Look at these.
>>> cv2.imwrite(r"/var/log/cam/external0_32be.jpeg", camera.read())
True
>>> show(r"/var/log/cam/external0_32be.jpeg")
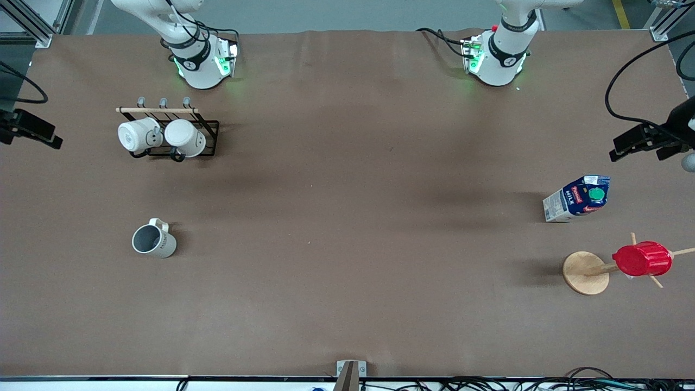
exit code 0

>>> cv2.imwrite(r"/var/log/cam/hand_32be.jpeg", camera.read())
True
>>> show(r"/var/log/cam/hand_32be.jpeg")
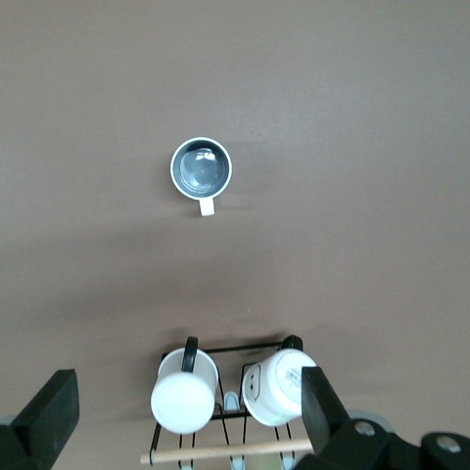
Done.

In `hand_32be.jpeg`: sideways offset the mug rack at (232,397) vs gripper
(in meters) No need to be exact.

right 0.04 meters

